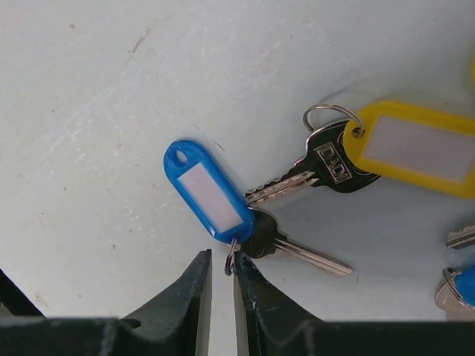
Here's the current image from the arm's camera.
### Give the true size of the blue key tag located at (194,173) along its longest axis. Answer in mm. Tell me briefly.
around 49 mm

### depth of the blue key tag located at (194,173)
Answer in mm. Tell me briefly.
141 mm.

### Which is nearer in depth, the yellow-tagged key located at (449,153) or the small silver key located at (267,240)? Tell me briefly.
The yellow-tagged key, it seems.

